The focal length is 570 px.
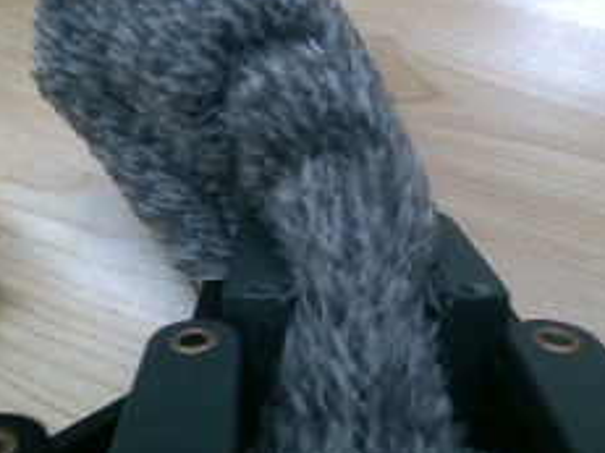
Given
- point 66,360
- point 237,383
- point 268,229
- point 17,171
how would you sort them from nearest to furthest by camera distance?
point 237,383 < point 268,229 < point 66,360 < point 17,171

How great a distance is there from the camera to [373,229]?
82 mm

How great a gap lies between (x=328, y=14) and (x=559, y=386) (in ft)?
0.211

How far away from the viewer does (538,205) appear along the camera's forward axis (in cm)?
14.5

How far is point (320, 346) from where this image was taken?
75 mm

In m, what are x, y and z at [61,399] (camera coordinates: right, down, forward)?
(-0.056, 0.040, 0.130)

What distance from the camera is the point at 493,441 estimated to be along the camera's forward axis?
0.243ft

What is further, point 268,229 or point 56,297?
point 56,297

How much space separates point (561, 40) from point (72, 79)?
14.0 cm

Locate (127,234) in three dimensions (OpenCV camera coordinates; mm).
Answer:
(-46, 2, 149)

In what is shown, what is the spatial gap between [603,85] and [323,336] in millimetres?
130

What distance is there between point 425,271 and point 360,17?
0.120 metres

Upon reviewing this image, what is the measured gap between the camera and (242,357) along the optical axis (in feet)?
0.233

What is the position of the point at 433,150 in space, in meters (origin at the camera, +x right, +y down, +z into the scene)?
(0.035, -0.021, 0.154)

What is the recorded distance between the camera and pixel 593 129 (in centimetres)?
15.4

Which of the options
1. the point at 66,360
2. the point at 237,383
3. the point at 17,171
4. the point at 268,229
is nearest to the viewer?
the point at 237,383

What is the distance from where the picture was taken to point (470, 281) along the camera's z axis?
8.0 cm

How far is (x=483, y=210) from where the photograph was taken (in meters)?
0.145

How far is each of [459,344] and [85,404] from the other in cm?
9.1

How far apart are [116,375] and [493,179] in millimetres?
106

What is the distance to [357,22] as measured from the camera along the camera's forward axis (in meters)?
0.178

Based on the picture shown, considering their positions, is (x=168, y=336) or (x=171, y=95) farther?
(x=171, y=95)

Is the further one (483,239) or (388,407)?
(483,239)
